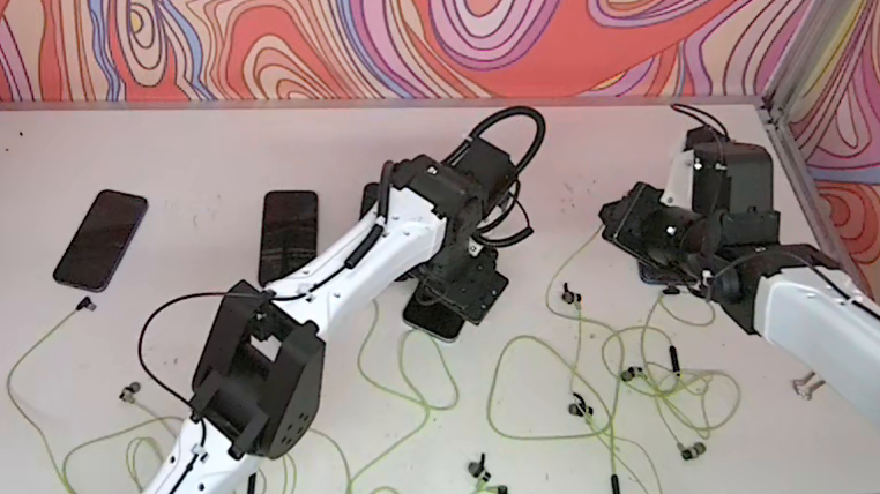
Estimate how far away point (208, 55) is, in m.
1.205
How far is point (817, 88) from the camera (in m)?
1.194
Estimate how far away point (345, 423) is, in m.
0.927
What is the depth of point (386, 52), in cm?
120.9
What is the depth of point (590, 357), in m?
0.977
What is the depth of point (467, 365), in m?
0.971
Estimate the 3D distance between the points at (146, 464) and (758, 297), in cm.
61.8
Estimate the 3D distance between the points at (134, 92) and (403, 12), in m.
0.413
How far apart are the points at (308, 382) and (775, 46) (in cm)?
91.9
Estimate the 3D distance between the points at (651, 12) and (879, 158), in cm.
33.5
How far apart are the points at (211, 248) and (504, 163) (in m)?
0.402
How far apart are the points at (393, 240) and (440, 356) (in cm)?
29.6
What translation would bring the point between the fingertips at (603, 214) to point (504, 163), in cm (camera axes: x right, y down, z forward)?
-12.1, -5.4, -6.2
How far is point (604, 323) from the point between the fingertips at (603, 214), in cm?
15.3
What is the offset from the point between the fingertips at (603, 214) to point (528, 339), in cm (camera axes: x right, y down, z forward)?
-6.9, 14.8, 5.8
